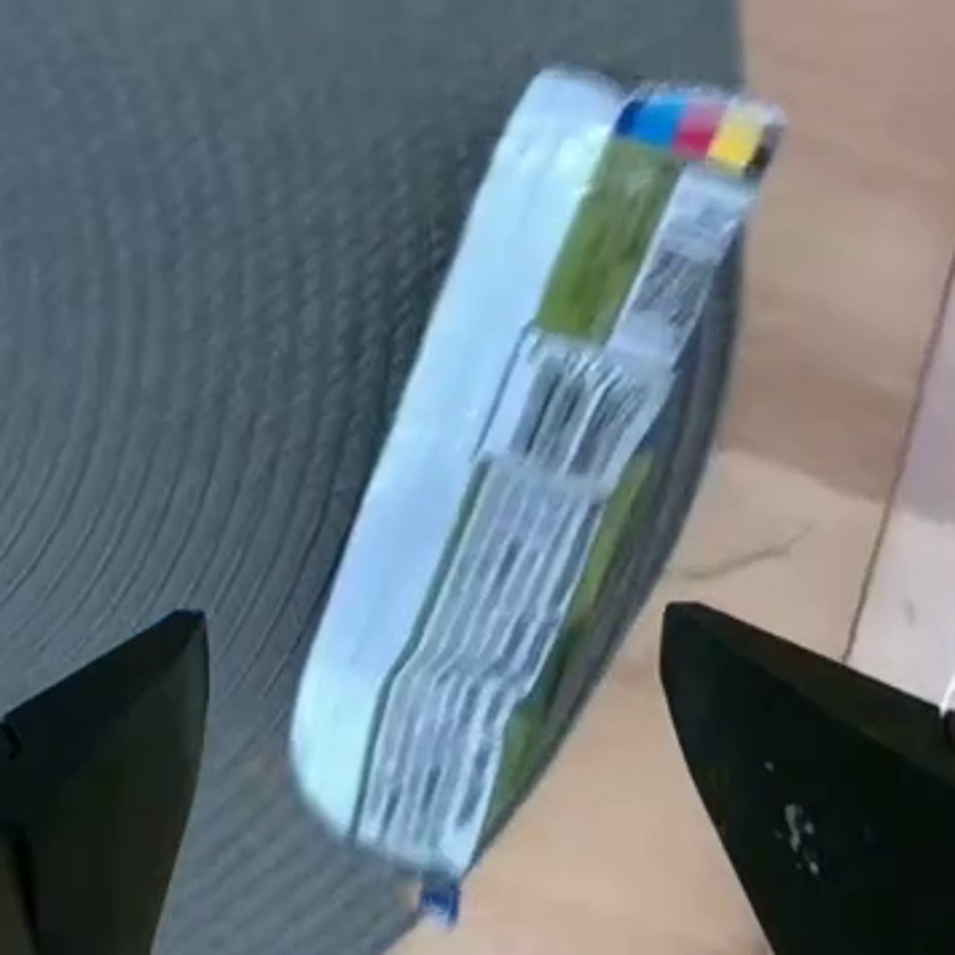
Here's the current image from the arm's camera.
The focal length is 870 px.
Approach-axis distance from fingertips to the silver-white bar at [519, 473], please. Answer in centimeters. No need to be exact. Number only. 2
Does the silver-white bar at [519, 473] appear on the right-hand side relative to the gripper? yes
